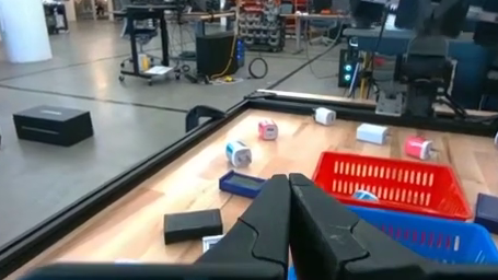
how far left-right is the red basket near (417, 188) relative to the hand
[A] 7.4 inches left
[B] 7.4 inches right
[B] 7.4 inches right

